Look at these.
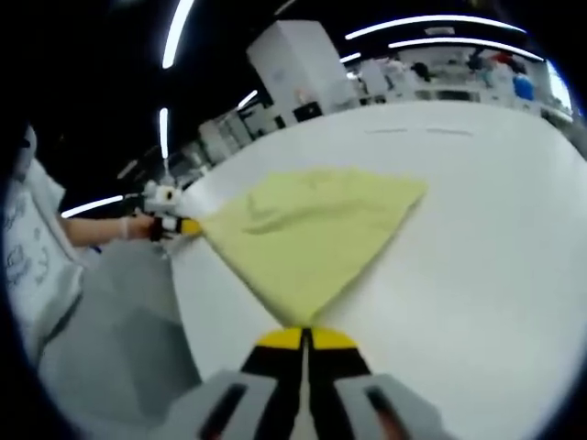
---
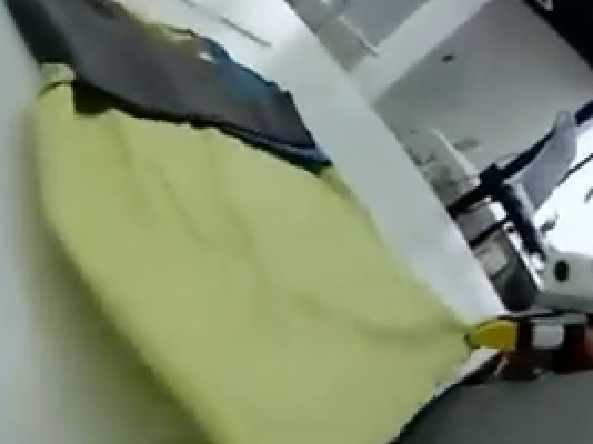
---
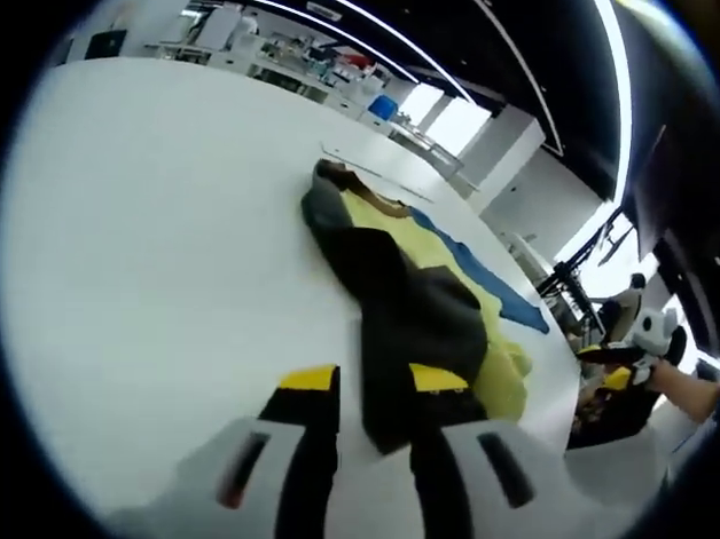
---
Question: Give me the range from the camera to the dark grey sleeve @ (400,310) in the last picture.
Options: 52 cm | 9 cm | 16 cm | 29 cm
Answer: 16 cm

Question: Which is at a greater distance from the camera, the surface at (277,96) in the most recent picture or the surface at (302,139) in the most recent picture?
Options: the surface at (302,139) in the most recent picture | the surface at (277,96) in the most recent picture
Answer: the surface at (277,96) in the most recent picture

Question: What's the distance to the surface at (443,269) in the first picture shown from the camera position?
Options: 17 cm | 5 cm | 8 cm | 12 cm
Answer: 12 cm

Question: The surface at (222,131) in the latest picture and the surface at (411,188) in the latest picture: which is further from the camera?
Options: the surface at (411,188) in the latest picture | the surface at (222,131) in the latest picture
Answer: the surface at (411,188) in the latest picture

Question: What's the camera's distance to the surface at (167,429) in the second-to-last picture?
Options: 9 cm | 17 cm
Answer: 17 cm

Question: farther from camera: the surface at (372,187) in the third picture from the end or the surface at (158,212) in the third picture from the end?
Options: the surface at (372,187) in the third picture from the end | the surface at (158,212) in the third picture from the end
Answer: the surface at (158,212) in the third picture from the end

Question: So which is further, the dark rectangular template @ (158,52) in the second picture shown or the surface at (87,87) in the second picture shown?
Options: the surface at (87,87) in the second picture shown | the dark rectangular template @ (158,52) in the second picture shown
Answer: the dark rectangular template @ (158,52) in the second picture shown

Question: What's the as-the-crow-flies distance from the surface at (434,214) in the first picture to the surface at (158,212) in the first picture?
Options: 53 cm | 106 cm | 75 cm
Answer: 53 cm

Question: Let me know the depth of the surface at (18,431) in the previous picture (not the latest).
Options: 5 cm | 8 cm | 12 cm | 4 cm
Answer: 12 cm

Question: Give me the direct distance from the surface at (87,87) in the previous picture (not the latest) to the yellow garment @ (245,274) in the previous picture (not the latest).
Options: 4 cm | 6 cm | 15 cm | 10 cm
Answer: 15 cm

